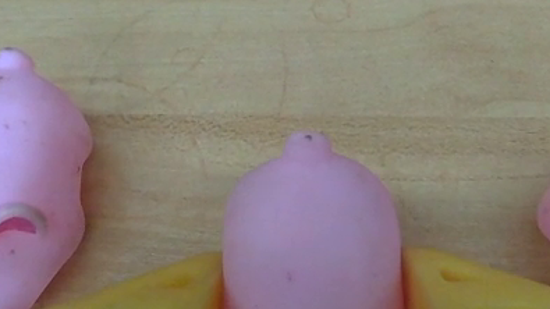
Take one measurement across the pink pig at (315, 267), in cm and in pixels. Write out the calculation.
Real span ≈ 2.7 cm
Endpoints: (223, 267), (401, 267)
Span in pixels = 401 - 223 = 178 px
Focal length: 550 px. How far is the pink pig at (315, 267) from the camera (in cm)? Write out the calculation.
Distance = focal length · real span / span in pixels = 550 · 2.7 / 178 = 8.3 cm
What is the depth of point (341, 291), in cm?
7.8
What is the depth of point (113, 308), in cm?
7.0
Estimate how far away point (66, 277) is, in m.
0.109
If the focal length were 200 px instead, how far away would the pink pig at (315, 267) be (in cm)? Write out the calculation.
Distance = focal length · real span / span in pixels = 200 · 2.7 / 178 = 3.0 cm
